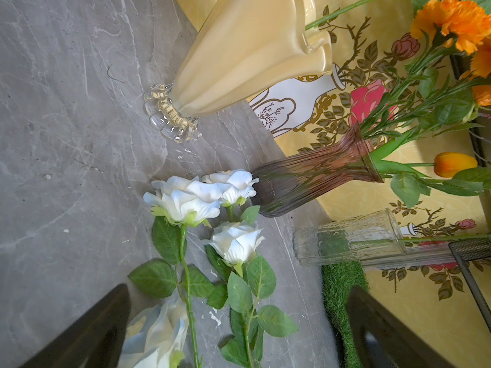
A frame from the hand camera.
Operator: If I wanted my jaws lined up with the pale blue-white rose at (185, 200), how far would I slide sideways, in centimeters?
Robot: 5.5 left
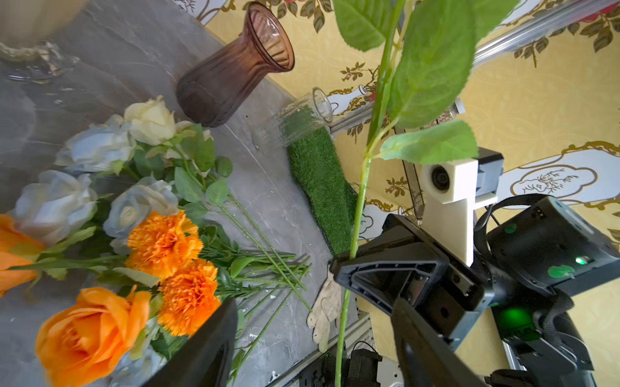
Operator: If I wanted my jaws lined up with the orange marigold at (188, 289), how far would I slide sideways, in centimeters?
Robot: 13.2 left
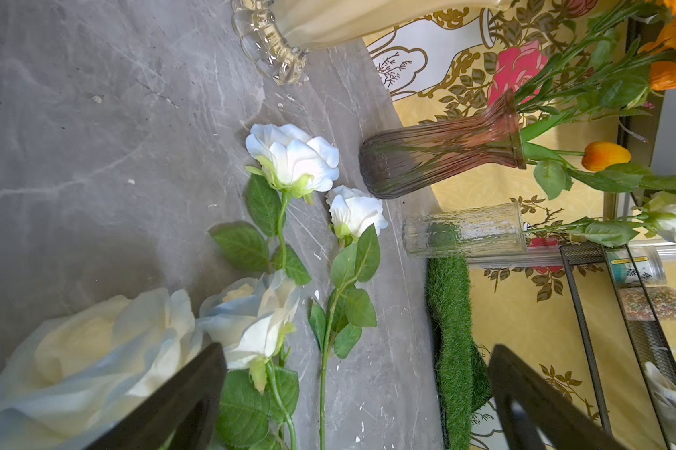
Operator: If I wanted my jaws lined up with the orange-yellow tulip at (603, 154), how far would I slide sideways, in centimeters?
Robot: 30.0 right
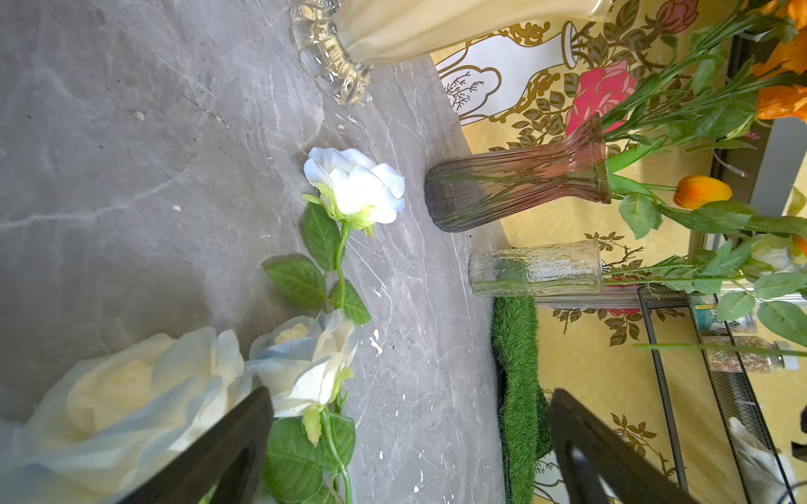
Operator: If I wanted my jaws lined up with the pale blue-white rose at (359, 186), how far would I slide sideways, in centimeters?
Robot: 3.5 left
